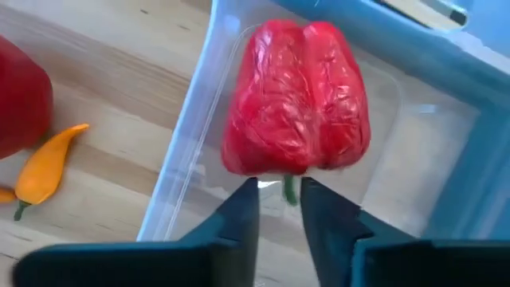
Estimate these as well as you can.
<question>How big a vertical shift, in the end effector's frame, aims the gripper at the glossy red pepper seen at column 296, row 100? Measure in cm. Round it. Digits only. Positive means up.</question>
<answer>+4</answer>
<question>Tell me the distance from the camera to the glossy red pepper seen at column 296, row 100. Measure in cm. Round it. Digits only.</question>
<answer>10</answer>
